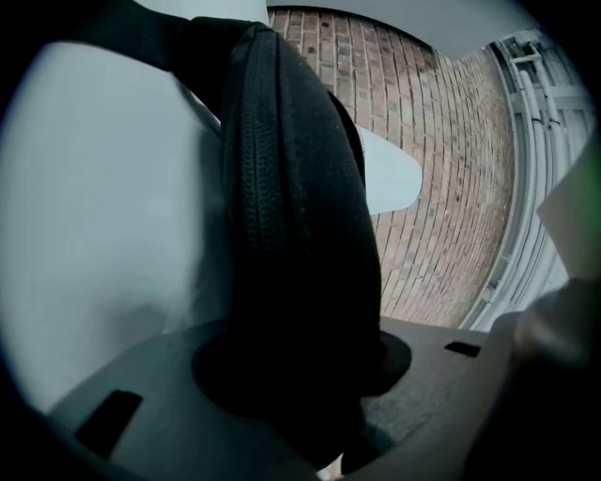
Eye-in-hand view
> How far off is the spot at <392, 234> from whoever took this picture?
48.7 centimeters
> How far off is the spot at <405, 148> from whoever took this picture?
38.0 centimeters
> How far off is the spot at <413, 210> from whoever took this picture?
45.6 centimeters
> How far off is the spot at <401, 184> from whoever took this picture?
24.5 centimeters
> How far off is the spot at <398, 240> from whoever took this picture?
49.8 centimeters
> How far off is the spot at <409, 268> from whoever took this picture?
54.6 centimeters
